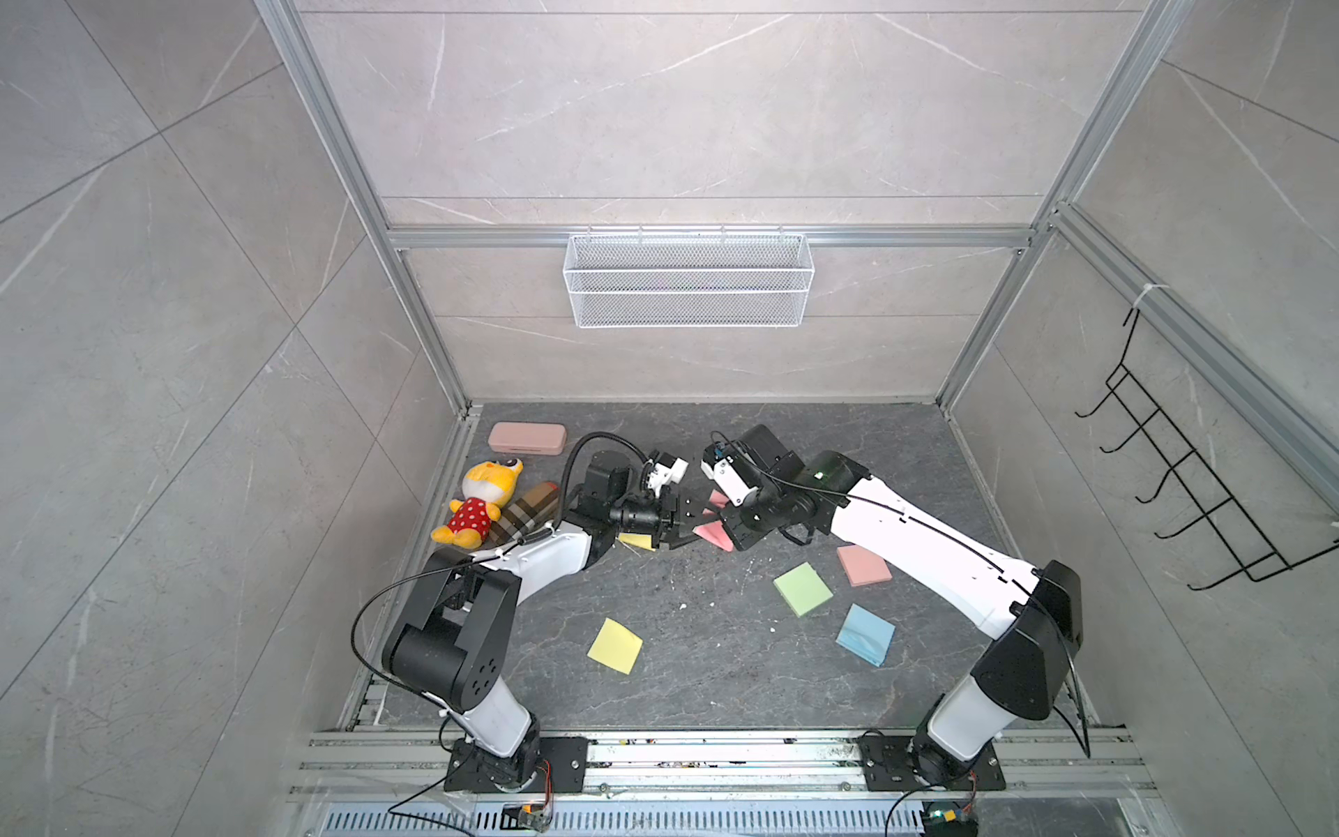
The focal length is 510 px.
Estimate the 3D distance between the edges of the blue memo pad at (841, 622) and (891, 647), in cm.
8.5
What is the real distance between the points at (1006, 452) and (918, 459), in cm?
17.8
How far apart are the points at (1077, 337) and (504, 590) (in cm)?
99.0
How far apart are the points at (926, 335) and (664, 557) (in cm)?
75.4
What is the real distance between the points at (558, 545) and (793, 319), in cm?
63.1
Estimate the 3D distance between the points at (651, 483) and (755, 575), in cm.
29.1
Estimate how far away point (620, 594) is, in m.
0.92
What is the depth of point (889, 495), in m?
0.53
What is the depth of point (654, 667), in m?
0.84
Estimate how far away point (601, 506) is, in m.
0.72
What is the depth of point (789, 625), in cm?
89.4
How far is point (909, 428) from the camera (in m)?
1.19
